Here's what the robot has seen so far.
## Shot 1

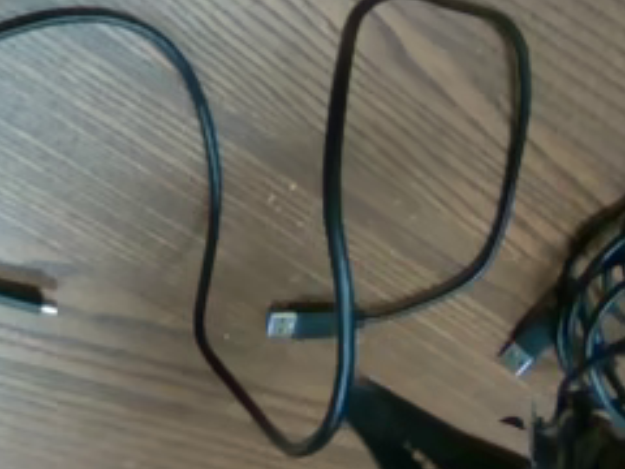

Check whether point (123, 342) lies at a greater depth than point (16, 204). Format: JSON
{"value": true}

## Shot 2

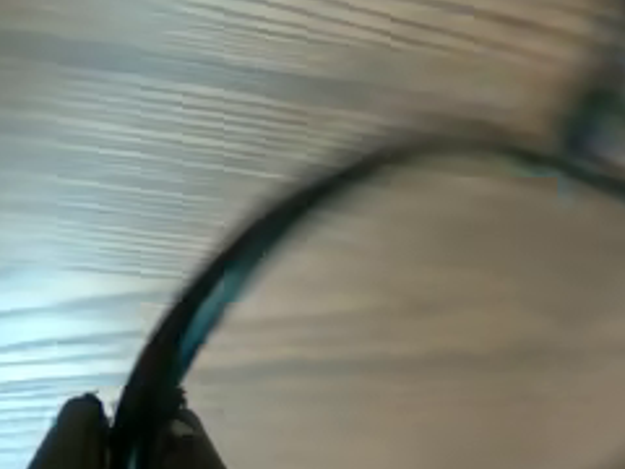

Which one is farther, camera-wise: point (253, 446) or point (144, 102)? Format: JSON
{"value": "point (253, 446)"}

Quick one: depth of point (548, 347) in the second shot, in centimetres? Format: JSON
{"value_cm": 41.6}

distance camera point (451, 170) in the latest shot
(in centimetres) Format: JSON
{"value_cm": 35.7}

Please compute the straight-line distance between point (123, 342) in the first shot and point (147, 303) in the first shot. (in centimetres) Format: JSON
{"value_cm": 2.3}

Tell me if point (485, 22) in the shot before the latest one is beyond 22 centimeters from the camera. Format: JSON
{"value": true}

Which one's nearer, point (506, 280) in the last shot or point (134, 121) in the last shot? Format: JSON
{"value": "point (134, 121) in the last shot"}

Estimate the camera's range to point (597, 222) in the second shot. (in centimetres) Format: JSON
{"value_cm": 39.3}

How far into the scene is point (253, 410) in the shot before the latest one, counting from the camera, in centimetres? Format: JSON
{"value_cm": 43.1}

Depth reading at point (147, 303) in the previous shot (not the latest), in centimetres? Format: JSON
{"value_cm": 37.8}

